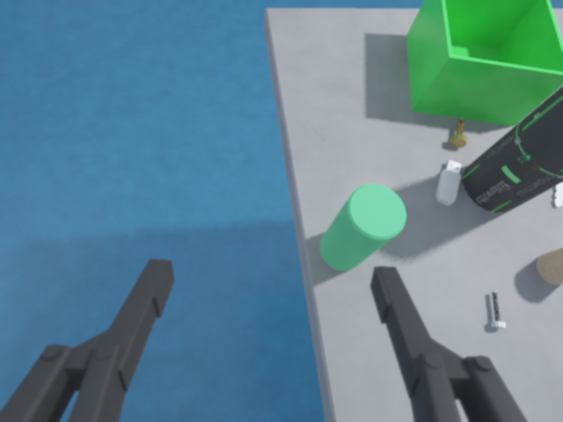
> In terms of depth, which comes first from the camera: the bolt located at (496, 313) or the bin located at (487, 40)?
bolt
> Need the farther of the cylinder located at (362, 226) and the plug located at (449, 183) from the camera.
plug
> How far away from the viewer does the spot at (13, 74) sit (inches)? Just the number.
53.2
> Tell me the distance from the camera to the spot at (111, 92). Answer in inches. Just the number.
53.8
> What's the range from the camera to the can located at (520, 161) (inches)? Just the number.
9.9
> how far between the bolt located at (496, 313) and the bin located at (487, 40)
Answer in inches. Just the number.
11.4
> Along the viewing direction, how far away is the spot at (508, 272) (inches)? Just the number.
11.4
> Say how much deeper the spot at (230, 234) sits than the spot at (319, 273). Answer in inches. Just the number.
36.4
